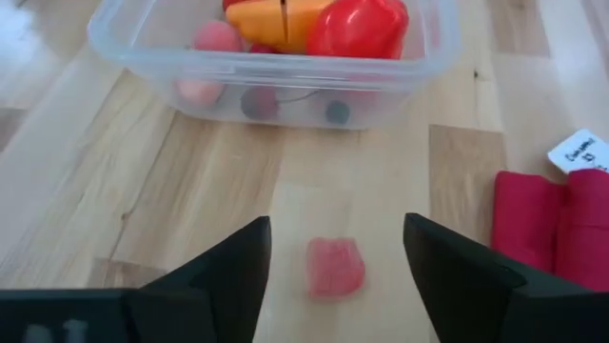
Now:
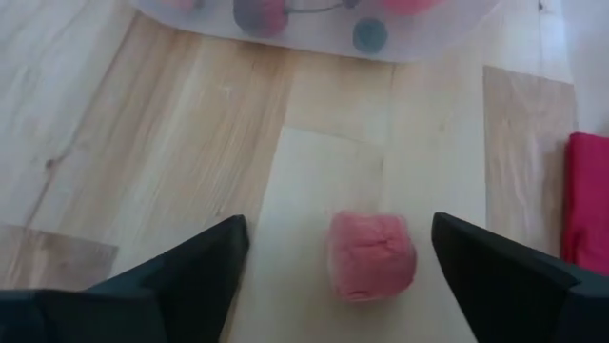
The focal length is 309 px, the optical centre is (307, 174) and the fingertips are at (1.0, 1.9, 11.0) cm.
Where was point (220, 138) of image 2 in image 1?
[233, 193]
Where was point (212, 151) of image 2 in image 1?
[228, 202]
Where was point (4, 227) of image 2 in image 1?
[96, 259]
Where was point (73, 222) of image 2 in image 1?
[139, 254]
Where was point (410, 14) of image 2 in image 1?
[364, 96]
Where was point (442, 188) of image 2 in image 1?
[392, 217]
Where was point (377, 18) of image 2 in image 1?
[341, 100]
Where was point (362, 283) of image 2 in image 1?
[327, 285]
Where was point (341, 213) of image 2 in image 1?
[316, 239]
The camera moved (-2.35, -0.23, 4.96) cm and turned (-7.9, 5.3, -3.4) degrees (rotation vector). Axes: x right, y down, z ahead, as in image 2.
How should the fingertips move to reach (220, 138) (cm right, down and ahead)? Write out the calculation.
In image 1: (233, 193)
Lens distortion: small
Corrected for the turn = (233, 193) rotated by (7.9, -5.3, 3.4) degrees = (202, 145)
Parallax in x = 202 - 220 = -18 px
Pixels from centre = 202 - 307 = -105 px
Depth = (focal length * move right - pixels from centre * move ahead) / parallax = (309 * (-2.35) - (-105) * 4.96) / (-18) = (-726.15 - (-520.8)) / (-18) = -205.35 / (-18) = 11.4 cm
Right of the camera = (x - centre x) * depth / focal length = (220 - 307) * 11.4 / 309 = -3.2 cm
Down from the camera = (y - centre y) * depth / focal length = (138 - 174) * 11.4 / 309 = -1.3 cm
Offset = (right, down, depth) - fingertips = (-3.2, -1.3, 11.4) - (1.0, 1.9, 11.0) = (-4.2, -3.2, 0.4) cm
Is that point where the fingertips would close? no
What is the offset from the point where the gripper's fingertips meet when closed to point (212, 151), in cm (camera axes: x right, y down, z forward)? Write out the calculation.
In image 1: (228, 202)
Lens distortion: small
Corrected for the turn = (228, 202) rotated by (7.9, -5.3, 3.4) degrees = (197, 154)
Parallax in x = 197 - 212 = -15 px
Pixels from centre = 197 - 307 = -110 px
Depth = (focal length * move right - pixels from centre * move ahead) / parallax = (309 * (-2.35) - (-110) * 4.96) / (-15) = (-726.15 - (-545.6)) / (-15) = -180.55 / (-15) = 12.0 cm
Right of the camera = (x - centre x) * depth / focal length = (212 - 307) * 12.0 / 309 = -3.7 cm
Down from the camera = (y - centre y) * depth / focal length = (151 - 174) * 12.0 / 309 = -0.9 cm
Offset = (right, down, depth) - fingertips = (-3.7, -0.9, 12.0) - (1.0, 1.9, 11.0) = (-4.7, -2.8, 1.0) cm
Is that point where the fingertips would close? no
